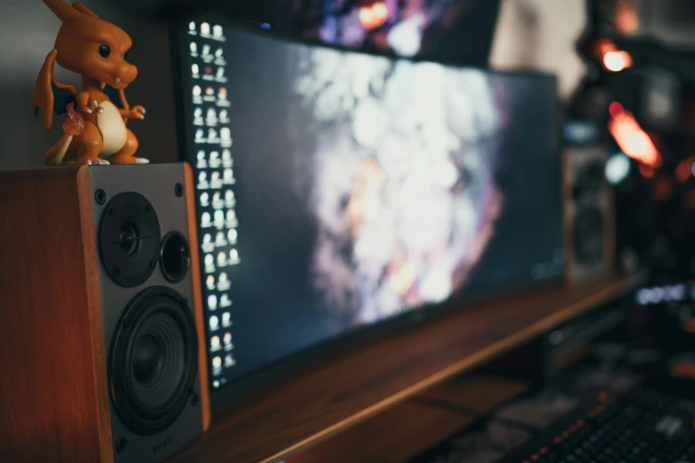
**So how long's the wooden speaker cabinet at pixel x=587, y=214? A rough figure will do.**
0.2 m

